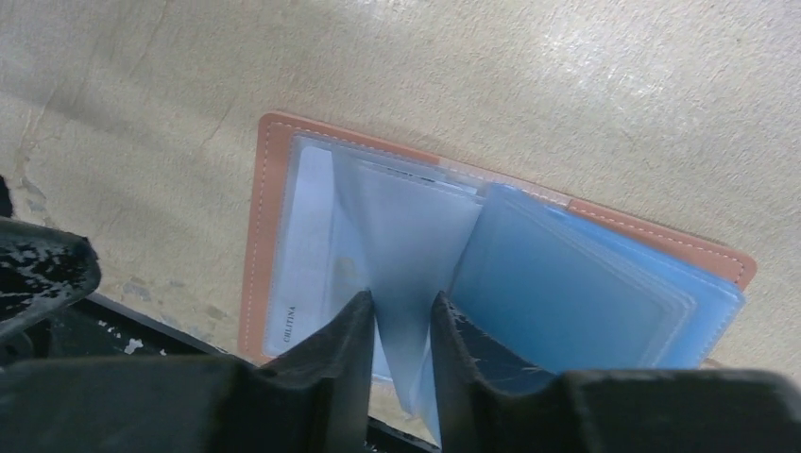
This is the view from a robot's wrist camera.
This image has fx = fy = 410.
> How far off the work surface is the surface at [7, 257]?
Around 7.7 centimeters
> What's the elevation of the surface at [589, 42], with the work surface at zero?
Around 0.0 centimeters
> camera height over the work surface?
Around 13.2 centimeters
